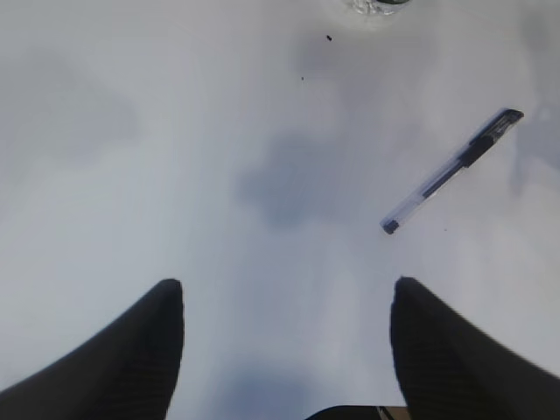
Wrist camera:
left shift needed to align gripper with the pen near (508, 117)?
no
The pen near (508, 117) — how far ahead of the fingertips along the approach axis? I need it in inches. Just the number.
9.7
